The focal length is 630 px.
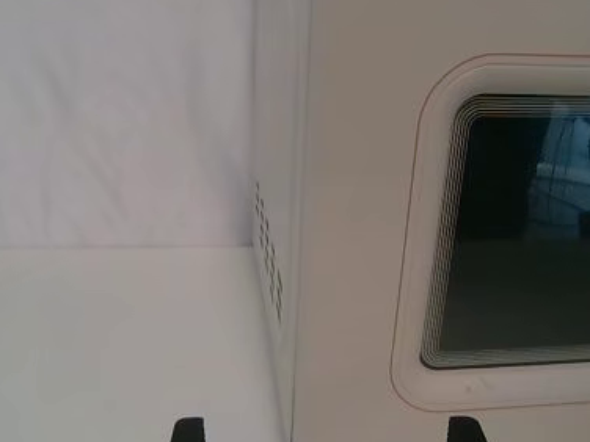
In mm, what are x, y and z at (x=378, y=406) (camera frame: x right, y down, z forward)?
(38, 84, 282)

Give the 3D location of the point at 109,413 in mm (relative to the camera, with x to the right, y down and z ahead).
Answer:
(-109, 113, 364)

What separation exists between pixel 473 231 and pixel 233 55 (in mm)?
311

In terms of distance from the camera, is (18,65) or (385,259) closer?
(385,259)

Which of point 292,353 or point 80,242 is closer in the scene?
point 292,353

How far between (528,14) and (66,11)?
38.0 cm

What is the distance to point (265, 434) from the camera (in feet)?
1.156

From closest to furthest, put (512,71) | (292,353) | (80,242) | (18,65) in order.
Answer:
(512,71) < (292,353) < (18,65) < (80,242)

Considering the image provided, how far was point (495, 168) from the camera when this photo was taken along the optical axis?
0.804ft

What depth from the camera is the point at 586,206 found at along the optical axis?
0.259m

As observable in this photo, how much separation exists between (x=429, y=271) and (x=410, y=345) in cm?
3.6

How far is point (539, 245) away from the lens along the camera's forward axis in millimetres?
264

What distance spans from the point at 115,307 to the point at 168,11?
9.21 inches

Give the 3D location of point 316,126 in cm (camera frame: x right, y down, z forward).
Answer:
(0.8, -3.4, 22.7)

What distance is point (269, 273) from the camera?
1.318 feet

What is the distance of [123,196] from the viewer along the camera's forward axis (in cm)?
54.8

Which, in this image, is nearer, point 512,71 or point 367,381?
point 512,71

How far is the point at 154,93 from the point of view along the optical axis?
1.683ft

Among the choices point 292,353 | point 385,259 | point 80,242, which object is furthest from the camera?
point 80,242

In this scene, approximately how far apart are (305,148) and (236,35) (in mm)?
294

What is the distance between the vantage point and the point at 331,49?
21.4cm

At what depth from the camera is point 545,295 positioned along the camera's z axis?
0.274 m

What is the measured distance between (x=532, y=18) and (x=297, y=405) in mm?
186
